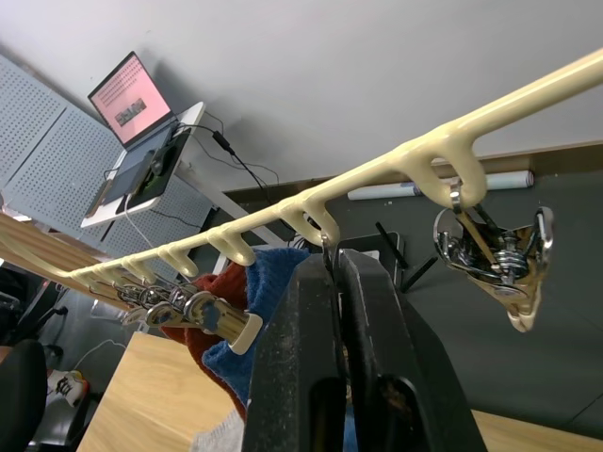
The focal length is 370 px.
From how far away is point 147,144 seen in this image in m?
1.26

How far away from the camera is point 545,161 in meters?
1.01

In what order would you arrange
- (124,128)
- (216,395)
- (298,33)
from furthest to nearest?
(124,128), (298,33), (216,395)

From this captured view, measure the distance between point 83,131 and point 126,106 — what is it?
48.8cm

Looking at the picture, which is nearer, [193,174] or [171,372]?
[171,372]

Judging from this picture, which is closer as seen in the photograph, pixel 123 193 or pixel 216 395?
pixel 216 395

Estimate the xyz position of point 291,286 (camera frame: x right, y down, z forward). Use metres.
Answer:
(-0.003, 0.013, 0.080)

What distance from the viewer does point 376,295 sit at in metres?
0.07

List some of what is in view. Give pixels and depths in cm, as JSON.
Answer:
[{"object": "clip", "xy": [326, 248], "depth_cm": 9.6}]

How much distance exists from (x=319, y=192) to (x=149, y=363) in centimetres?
55.9

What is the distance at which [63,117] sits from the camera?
1.54 metres

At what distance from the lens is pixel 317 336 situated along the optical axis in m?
0.06

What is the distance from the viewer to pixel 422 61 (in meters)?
0.87

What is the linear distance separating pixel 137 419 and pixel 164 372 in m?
0.07

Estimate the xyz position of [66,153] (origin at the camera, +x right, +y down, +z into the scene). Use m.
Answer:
(-1.013, -0.308, 1.560)

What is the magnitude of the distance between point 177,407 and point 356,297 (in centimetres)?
47.9

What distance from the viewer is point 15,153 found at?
1.44 meters

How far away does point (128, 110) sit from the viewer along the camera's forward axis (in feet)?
4.16
